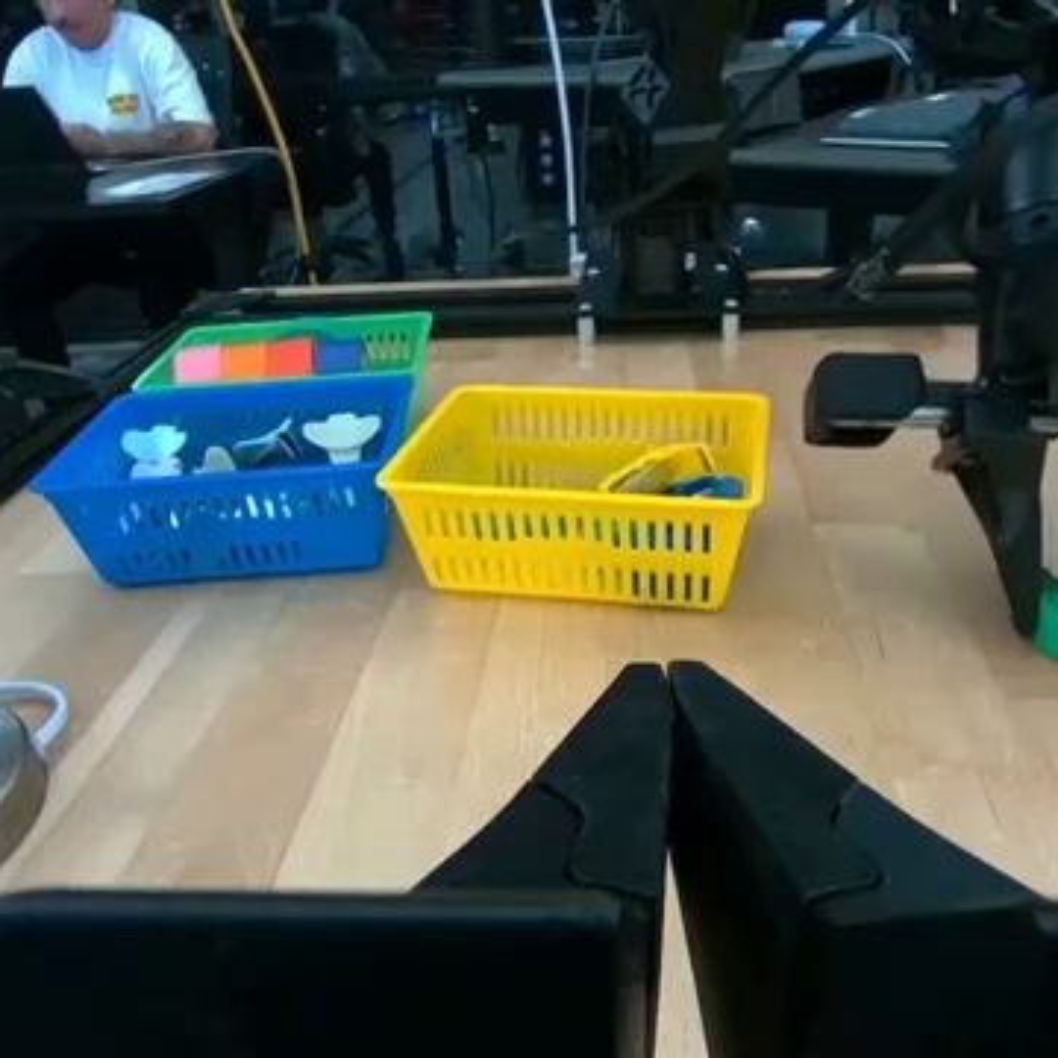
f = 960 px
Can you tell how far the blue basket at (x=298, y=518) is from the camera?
~0.408 m
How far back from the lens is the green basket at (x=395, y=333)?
~0.586 m
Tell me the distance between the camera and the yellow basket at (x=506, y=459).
~0.483 m
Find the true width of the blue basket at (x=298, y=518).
~0.138 m
